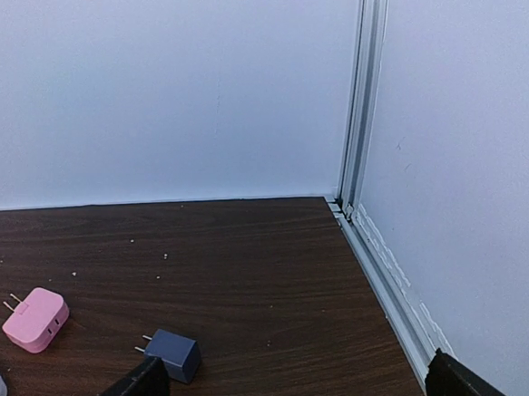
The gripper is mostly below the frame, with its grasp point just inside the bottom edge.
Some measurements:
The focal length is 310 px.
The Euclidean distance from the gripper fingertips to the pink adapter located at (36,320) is 27 cm.
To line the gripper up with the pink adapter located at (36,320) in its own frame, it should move 24 cm left and 8 cm down.
